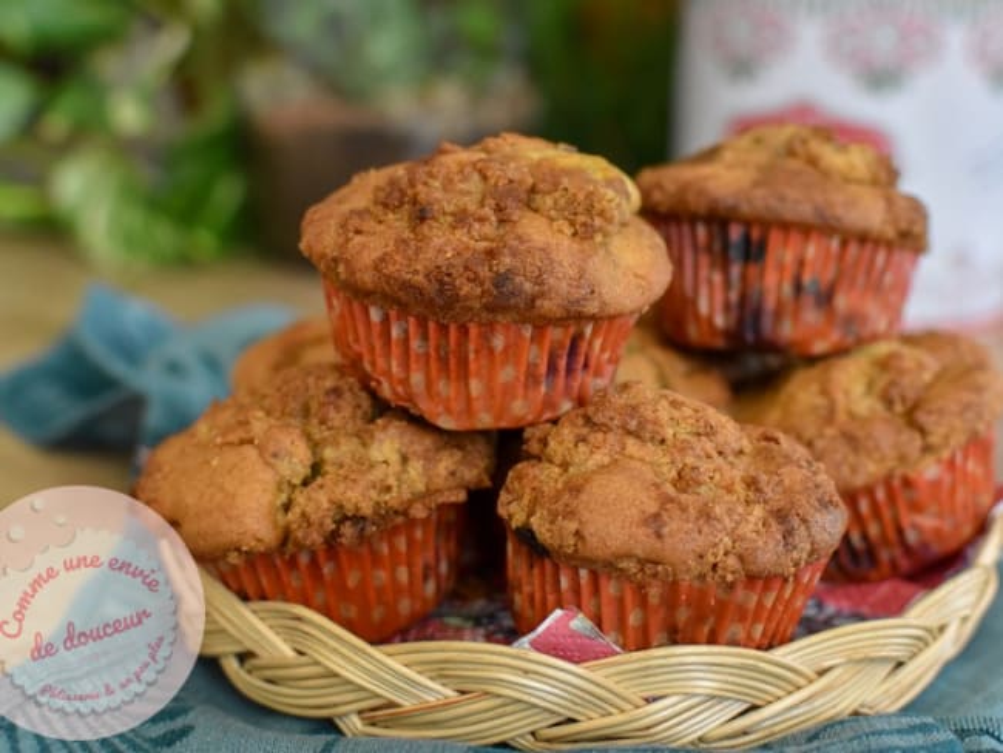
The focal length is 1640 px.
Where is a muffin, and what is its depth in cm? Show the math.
Position in the image: (486, 280)
Edge pixels: (326, 289), (668, 267)
Apparent span = sqrt((668 - 326)**2 + (289 - 267)**2) = 343 px
Actual span ~ 7.1 cm
Depth = focal length * actual span / apparent span = 1640 * 7.1 / 343 = 33.9 cm
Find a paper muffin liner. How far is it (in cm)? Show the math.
Position in the image: (658, 602)
Edge pixels: (509, 590), (800, 614)
Apparent span = sqrt((800 - 509)**2 + (614 - 590)**2) = 292 px
Actual span ~ 5.8 cm
Depth = focal length * actual span / apparent span = 1640 * 5.8 / 292 = 32.6 cm
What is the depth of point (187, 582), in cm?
33.5
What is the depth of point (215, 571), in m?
0.348
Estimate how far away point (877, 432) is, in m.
0.376
